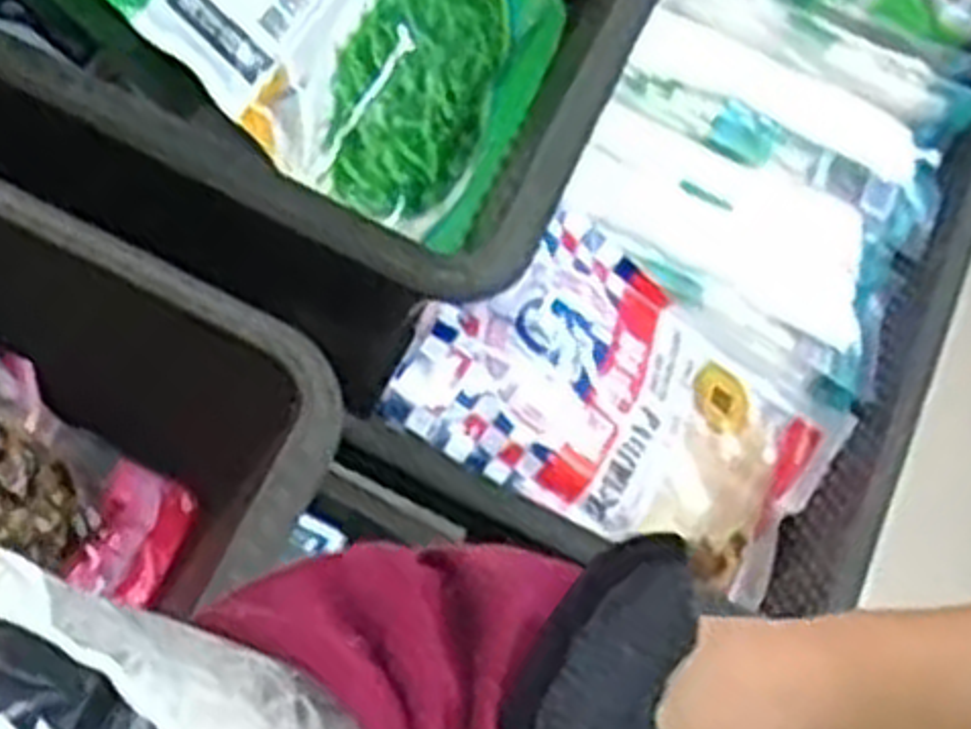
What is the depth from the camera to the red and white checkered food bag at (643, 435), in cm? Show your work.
Edge pixels: (432, 310), (805, 506)
Real size across the line of sight ≈ 22.7 cm
Size in pixels = √((805 - 432)² + (506 - 310)²) = 421 px
Focal length ≈ 1550 px
Depth = focal length · real size / size in pixels = 1550 · 22.7 / 421 = 83.6 cm
